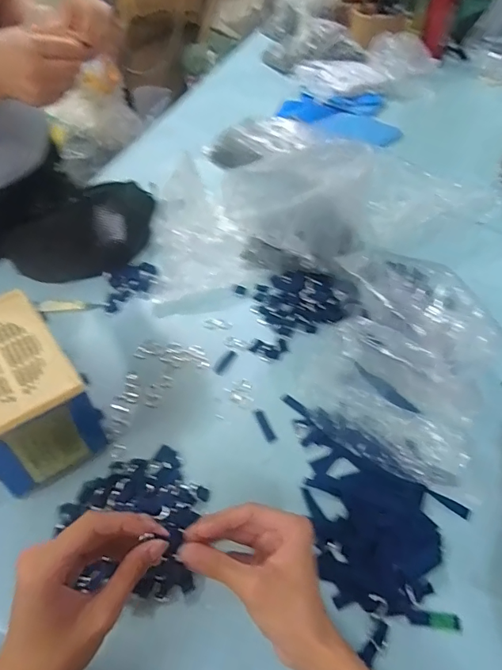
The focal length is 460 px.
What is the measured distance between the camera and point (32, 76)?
0.513 m

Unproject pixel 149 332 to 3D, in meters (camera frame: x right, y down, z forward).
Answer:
(-0.148, -0.004, 0.673)

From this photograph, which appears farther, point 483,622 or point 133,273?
point 133,273

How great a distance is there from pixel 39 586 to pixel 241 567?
0.464ft

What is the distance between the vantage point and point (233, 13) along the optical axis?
2.380 metres

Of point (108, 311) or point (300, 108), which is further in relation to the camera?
point (300, 108)

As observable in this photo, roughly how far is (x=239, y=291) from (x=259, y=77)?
32.97 inches

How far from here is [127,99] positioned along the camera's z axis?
2.013 meters

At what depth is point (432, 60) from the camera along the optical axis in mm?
1284

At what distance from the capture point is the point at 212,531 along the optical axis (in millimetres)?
379

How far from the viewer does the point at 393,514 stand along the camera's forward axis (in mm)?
476

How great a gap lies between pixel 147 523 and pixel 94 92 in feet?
6.735

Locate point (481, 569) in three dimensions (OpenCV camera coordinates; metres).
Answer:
(0.225, 0.228, 0.452)

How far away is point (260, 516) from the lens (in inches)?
15.25

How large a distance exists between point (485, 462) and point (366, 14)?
1.426 meters

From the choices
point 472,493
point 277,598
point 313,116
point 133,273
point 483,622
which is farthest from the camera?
point 313,116

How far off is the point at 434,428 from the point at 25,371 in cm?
41.3

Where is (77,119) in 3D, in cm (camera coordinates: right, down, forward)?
(-74.1, -92.1, 198.6)

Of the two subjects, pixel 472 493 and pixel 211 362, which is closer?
pixel 472 493

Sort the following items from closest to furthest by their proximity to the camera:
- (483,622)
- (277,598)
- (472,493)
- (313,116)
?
(277,598) < (483,622) < (472,493) < (313,116)

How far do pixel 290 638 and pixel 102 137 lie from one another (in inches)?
84.78

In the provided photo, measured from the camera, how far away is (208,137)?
1102 mm

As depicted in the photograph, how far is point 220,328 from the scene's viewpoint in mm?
675
